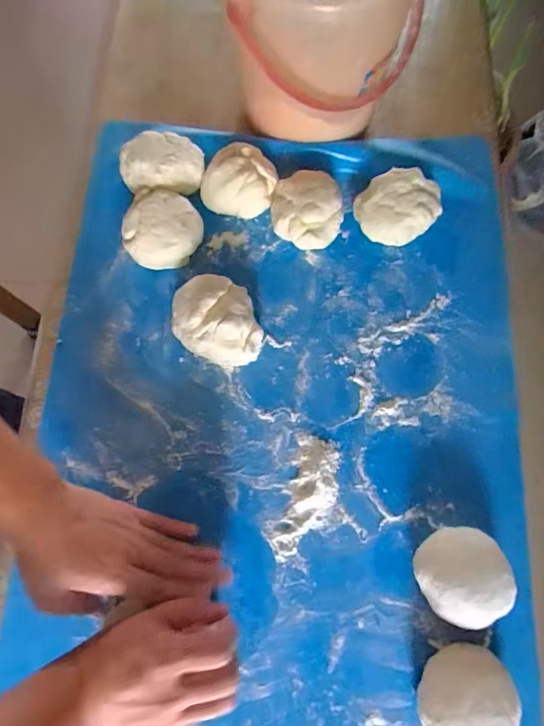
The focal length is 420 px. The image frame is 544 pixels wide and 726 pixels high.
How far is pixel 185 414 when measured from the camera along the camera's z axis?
0.44 meters

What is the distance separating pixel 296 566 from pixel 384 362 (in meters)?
0.22

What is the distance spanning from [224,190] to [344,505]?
35.7 cm

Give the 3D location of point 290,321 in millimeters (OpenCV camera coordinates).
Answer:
(20, -46, 466)

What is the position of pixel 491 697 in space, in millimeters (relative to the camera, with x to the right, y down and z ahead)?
(176, 267, 335)

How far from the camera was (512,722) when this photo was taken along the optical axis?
33.0 cm

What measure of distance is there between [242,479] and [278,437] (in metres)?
0.06

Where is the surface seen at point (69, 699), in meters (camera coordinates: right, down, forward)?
(-0.144, 0.239, 0.297)

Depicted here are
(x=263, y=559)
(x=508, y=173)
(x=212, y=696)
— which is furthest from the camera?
(x=508, y=173)

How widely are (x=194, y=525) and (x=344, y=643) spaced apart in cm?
17.6

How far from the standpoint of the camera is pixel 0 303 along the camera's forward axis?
81.2 cm

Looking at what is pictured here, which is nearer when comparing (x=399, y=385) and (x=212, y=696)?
(x=212, y=696)

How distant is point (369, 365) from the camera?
45.0 cm

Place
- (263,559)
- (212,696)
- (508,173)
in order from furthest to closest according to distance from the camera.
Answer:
1. (508,173)
2. (263,559)
3. (212,696)

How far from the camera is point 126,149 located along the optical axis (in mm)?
474

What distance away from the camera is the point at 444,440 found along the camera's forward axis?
0.43 meters

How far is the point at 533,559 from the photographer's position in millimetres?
1021

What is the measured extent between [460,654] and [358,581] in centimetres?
9.7

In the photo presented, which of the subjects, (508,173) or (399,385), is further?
(508,173)

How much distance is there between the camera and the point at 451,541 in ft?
1.24

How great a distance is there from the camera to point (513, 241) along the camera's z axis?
3.344 feet

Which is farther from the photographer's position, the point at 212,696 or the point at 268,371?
the point at 268,371

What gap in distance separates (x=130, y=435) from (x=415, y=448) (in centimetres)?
29.4
